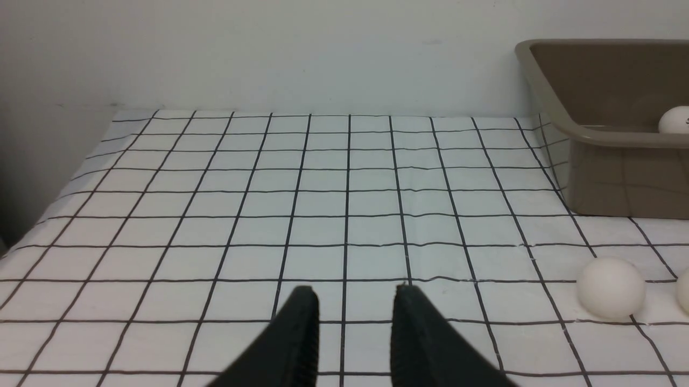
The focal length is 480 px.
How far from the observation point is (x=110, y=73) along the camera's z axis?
0.571 m

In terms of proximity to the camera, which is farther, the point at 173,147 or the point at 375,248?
the point at 173,147

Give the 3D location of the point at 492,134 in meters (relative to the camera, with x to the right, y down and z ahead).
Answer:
(0.162, -0.072, 0.536)

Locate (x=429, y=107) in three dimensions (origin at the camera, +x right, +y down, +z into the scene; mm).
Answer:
(101, -110, 582)

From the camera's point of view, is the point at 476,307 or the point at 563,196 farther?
the point at 563,196

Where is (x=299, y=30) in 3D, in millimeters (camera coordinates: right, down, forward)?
(-51, -187, 538)

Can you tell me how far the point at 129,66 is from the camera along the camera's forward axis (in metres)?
0.566

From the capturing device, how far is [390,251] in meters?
0.375

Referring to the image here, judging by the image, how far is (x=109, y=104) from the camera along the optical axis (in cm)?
59.2

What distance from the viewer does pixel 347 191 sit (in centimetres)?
44.1

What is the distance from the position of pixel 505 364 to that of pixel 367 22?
1.255 feet

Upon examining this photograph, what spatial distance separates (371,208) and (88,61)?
1.275 ft

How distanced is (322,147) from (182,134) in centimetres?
15.5

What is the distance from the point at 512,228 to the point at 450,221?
0.162ft

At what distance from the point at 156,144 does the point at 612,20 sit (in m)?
0.496

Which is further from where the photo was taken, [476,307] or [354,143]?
[354,143]

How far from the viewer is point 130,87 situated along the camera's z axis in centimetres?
57.8

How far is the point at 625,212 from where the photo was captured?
0.418m

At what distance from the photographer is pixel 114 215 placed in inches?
15.99

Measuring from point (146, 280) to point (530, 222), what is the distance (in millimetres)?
304

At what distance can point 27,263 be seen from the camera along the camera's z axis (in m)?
0.355
